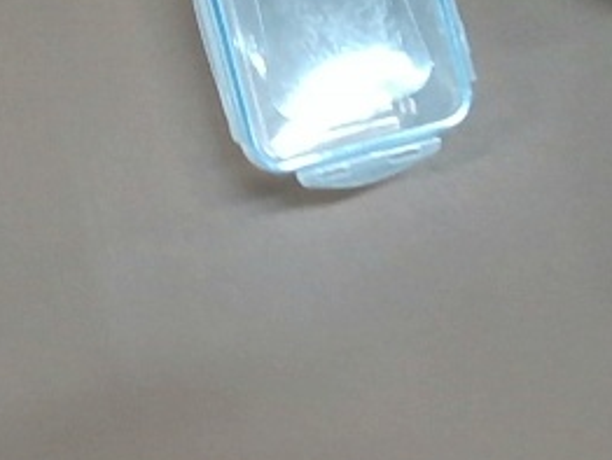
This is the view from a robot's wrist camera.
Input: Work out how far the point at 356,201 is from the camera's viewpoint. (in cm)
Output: 57 centimeters from the camera.
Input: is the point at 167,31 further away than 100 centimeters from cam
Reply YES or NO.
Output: NO
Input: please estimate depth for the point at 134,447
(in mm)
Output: I'd say 555 millimeters.
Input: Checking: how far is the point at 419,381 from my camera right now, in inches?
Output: The camera is 23 inches from the point at 419,381.
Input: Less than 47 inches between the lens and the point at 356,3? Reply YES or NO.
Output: YES
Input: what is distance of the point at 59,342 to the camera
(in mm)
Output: Looks like 554 millimeters.
